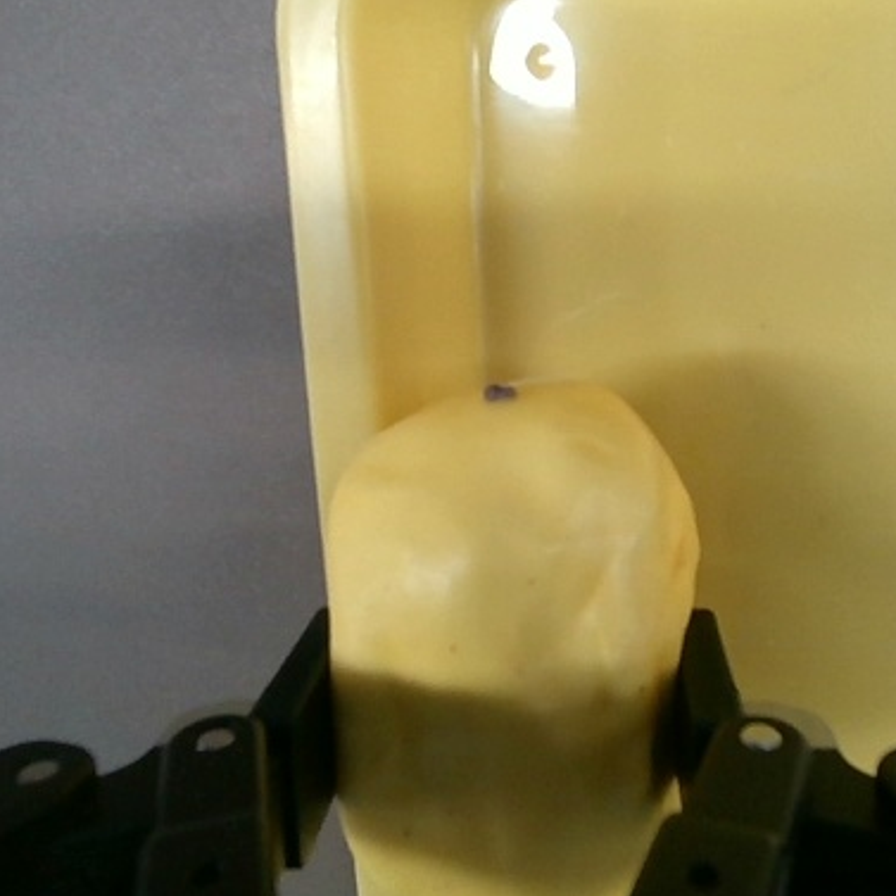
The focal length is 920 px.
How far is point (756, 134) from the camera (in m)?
0.173
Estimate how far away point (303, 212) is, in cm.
17.8
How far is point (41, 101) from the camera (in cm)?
22.1
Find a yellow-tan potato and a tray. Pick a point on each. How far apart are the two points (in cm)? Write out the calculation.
Yellow-tan potato: pixel (512, 590), depth: about 12.8 cm
Tray: pixel (875, 362), depth: about 17.6 cm
Difference in the image plane: about 7.3 cm
Depth difference = 17.6 - 12.8 = 4.8 cm
Total distance = sqrt(difference in the image plane^2 + depth difference^2) = sqrt(7.3^2 + 4.8^2) = 8.7 cm
